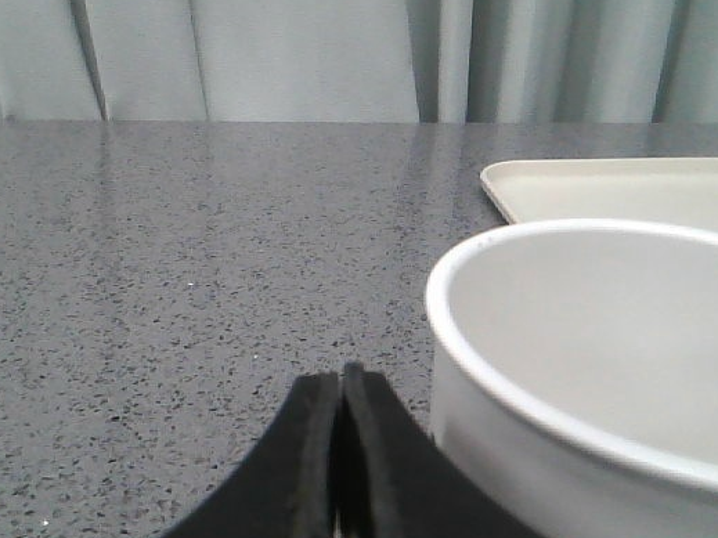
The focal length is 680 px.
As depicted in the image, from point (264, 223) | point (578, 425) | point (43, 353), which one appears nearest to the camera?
point (578, 425)

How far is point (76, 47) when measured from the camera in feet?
1.83

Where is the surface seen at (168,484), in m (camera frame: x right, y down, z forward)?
(-0.057, 0.065, 0.204)

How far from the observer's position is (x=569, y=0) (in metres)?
0.60

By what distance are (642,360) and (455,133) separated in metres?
0.42

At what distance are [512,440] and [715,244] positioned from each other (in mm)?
89

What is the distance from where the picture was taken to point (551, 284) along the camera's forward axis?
0.17 m

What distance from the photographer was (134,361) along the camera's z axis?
26.2 cm

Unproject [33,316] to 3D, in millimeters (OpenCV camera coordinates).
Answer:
(-140, 20, 290)

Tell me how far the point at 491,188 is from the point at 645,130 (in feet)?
0.84

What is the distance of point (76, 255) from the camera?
345 mm

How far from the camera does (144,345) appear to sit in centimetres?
27.2

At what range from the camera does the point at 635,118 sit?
63.1 centimetres

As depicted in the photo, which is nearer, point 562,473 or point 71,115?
point 562,473

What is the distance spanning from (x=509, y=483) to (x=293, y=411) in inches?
1.50

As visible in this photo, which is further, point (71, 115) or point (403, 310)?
point (71, 115)

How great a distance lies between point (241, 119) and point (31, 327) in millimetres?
355

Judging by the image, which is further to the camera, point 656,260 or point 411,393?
point 411,393

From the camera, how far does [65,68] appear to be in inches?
22.15

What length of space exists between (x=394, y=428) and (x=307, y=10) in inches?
20.59

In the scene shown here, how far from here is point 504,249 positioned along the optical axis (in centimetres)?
16.5

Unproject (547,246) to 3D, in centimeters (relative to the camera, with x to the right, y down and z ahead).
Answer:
(4.7, -0.6, 17.0)

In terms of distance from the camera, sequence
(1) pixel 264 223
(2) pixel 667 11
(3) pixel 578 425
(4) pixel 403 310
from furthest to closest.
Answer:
(2) pixel 667 11 > (1) pixel 264 223 > (4) pixel 403 310 > (3) pixel 578 425
